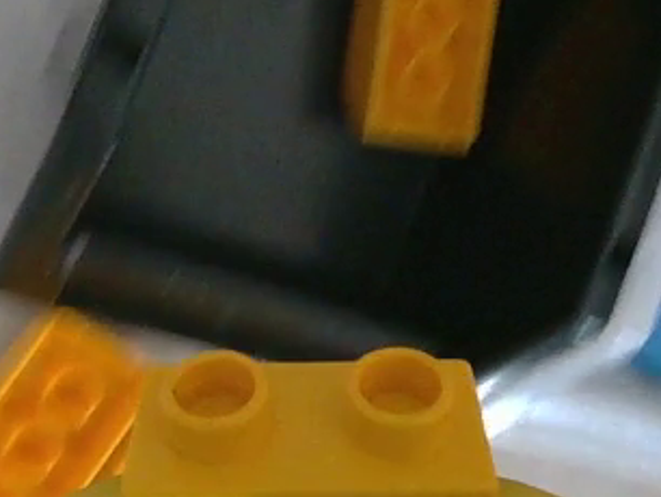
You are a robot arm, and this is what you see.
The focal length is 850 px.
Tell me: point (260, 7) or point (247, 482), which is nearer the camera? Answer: point (247, 482)
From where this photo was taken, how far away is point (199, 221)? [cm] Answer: 22.5
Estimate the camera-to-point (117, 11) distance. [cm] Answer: 13.4
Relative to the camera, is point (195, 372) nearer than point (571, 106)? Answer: Yes
